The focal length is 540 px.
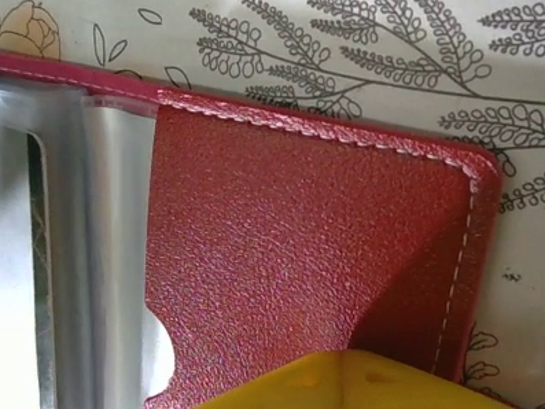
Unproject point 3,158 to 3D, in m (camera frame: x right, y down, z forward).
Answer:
(-0.051, -0.009, 0.107)

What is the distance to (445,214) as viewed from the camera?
0.258 ft

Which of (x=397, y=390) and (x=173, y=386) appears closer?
(x=397, y=390)

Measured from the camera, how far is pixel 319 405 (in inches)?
2.84

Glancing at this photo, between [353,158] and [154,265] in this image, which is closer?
[353,158]

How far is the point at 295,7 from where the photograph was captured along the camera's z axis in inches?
3.30

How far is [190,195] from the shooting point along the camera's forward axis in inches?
3.85

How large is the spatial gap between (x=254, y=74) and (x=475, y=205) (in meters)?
0.042

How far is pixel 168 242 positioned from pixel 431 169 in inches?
2.00

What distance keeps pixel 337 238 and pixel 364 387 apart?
2.3 centimetres

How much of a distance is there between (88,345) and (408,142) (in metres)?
0.080

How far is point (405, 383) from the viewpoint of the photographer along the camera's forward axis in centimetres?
7.6

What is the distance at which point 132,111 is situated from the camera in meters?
0.100

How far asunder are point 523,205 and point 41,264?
0.292ft

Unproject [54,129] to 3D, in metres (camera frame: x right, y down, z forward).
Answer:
(-0.039, -0.014, 0.100)

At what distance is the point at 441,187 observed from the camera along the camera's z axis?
0.078 m

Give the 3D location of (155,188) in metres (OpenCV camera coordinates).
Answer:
(-0.021, -0.003, 0.101)

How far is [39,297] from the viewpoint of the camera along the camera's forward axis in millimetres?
113

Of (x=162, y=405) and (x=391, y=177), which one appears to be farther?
(x=162, y=405)

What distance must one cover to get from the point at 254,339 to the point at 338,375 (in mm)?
24

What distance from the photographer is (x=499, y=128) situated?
0.075 meters
